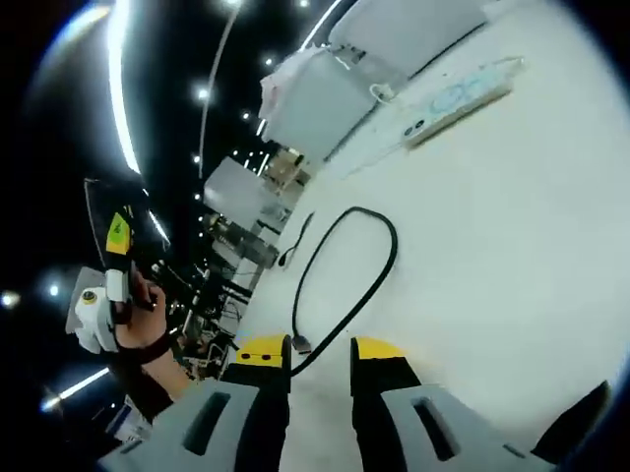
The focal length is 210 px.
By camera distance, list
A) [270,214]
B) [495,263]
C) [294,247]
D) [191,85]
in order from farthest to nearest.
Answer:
[270,214]
[191,85]
[294,247]
[495,263]

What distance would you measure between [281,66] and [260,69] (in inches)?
165.74

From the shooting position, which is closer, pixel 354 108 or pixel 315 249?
pixel 315 249

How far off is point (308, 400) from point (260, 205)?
5071 mm

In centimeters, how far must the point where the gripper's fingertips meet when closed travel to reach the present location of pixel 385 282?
4.1

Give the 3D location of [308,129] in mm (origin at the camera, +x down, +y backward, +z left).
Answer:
(-394, -688, 64)

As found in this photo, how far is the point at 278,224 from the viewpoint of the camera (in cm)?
489.3

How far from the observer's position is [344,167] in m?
0.46

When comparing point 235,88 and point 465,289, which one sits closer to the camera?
point 465,289

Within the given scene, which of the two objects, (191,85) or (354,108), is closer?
(354,108)

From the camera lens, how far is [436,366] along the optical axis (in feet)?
0.24

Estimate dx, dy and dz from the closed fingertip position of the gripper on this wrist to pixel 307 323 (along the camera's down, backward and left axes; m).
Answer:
(0.038, -0.083, 0.031)

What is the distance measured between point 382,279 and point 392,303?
1.9 centimetres

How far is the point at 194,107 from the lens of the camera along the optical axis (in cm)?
247.9

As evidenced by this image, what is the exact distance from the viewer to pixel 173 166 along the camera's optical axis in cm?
305.8

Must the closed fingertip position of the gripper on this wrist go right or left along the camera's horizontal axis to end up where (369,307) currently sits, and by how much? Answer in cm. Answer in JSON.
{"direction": "right", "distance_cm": 2.0}

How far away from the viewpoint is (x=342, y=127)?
65.5cm

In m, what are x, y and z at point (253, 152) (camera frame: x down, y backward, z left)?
(-2.262, -5.045, 1.958)

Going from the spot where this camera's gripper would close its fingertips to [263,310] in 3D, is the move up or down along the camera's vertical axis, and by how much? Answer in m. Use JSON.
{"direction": "down", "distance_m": 0.100}

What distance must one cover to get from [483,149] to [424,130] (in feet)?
0.28

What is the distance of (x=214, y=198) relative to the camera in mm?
4614

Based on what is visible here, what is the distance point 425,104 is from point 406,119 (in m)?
0.08

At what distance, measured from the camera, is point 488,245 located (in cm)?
8.2

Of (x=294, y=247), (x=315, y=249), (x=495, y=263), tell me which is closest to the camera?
(x=495, y=263)

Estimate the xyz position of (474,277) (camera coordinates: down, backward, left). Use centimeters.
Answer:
(2.0, -8.2, -7.3)

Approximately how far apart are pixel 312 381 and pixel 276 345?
0.292ft

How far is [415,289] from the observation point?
11.5cm
